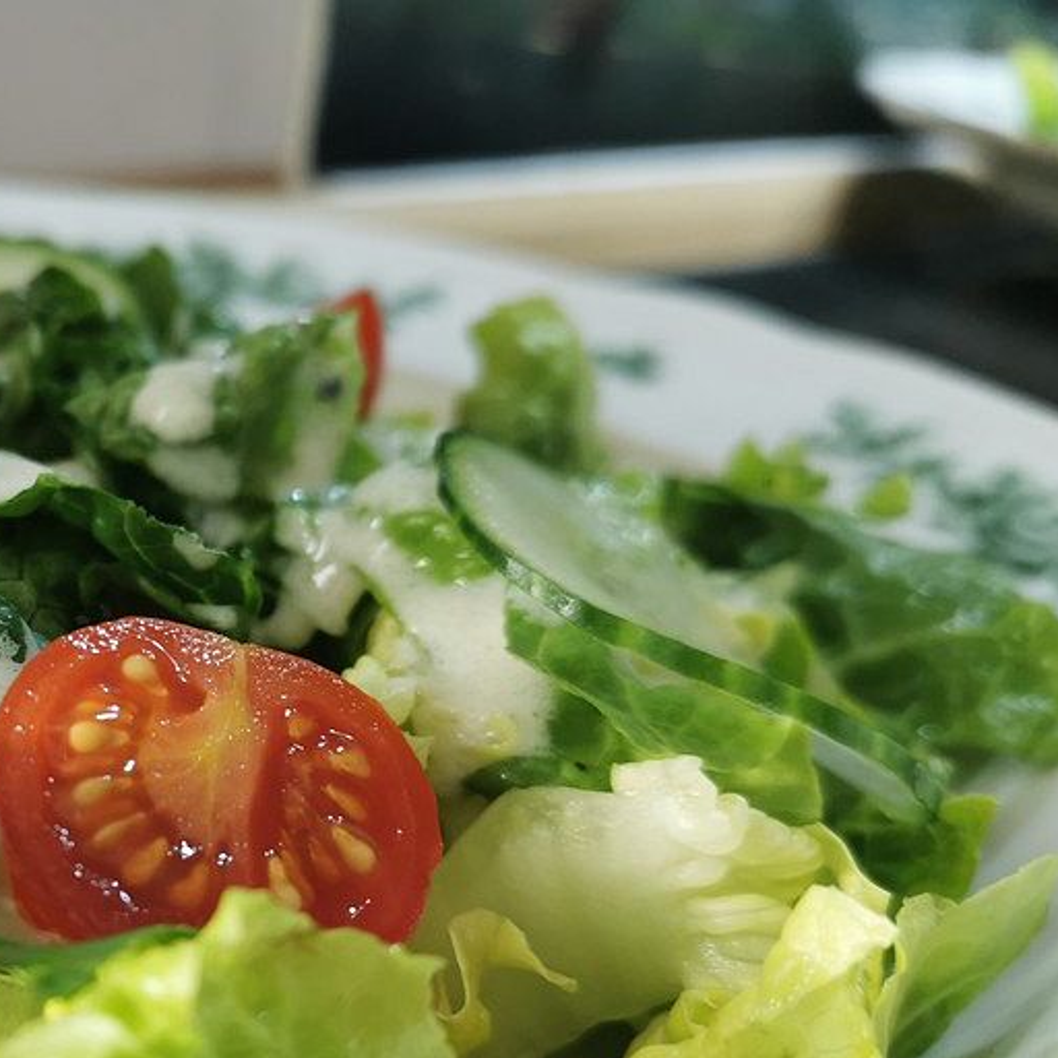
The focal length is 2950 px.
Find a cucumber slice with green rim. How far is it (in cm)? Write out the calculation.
Location: (656, 608)
Opposite edges: (437, 455), (937, 806)
Size in pixels = √((937 - 437)² + (806 - 455)²) = 611 px
Real size ≈ 4.4 cm
Depth = focal length × real size / size in pixels = 2950 × 4.4 / 611 = 21.2 cm
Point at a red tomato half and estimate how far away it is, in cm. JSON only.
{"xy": [201, 788], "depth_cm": 18.9}
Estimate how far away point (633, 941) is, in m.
0.20
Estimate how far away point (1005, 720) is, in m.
0.24
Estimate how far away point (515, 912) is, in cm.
20.6
